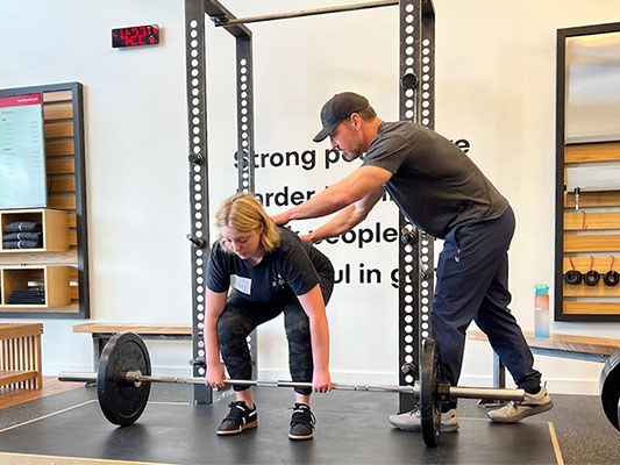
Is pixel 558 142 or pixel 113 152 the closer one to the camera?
pixel 558 142

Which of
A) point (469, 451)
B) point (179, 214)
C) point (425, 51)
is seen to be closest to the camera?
point (469, 451)

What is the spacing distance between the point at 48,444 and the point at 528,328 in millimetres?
2767

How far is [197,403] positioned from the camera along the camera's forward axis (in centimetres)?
279

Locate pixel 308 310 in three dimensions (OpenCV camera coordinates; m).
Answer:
(0.00, 0.30, 2.06)

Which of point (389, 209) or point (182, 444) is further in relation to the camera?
point (389, 209)

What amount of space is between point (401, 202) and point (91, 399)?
7.74ft

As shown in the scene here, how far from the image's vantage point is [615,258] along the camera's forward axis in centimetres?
327

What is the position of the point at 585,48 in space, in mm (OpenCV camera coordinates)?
(1684, -1126, 3296)

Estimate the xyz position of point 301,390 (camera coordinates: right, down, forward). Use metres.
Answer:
(-0.03, 0.64, 2.21)

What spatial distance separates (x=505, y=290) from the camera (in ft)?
7.48

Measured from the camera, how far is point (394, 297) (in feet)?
12.1

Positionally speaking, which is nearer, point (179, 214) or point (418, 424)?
point (418, 424)

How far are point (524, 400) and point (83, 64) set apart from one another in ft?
12.7

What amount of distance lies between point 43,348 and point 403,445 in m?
3.37

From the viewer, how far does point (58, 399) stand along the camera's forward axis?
3451mm

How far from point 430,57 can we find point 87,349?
3.31m

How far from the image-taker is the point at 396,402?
9.19ft

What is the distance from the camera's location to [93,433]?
2284mm

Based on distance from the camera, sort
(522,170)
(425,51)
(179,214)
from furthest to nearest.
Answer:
(179,214), (522,170), (425,51)

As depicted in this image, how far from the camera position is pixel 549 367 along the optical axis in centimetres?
344

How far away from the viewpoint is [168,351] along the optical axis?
411 centimetres

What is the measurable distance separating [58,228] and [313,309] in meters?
2.88
